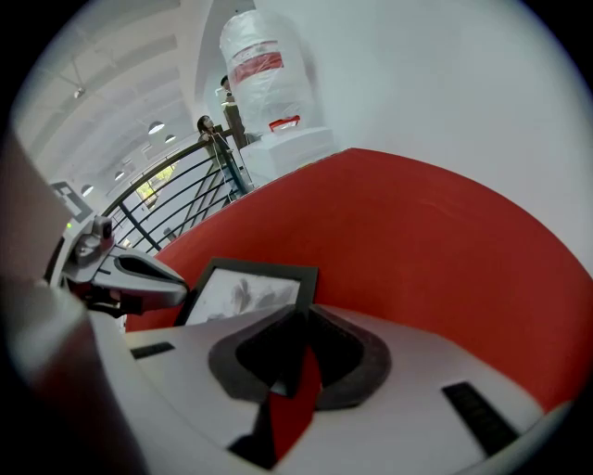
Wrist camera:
- Tell me the distance from the viewpoint to the surface at (208,148). Answer in cm.
- ~143.4 centimetres
- Is the surface at (351,201) nearer than 10 centimetres to the camera or not? Return a boolean.
- false
- For the surface at (260,130) and the surface at (262,265), how much farther from the camera is the first (cm)?
- ~25.8 centimetres
- Is distance camera to the surface at (220,120) smaller than 500 centimetres? Return a boolean.
- true
- What's the depth to the surface at (400,287) (cm)?
- ~11.6 centimetres
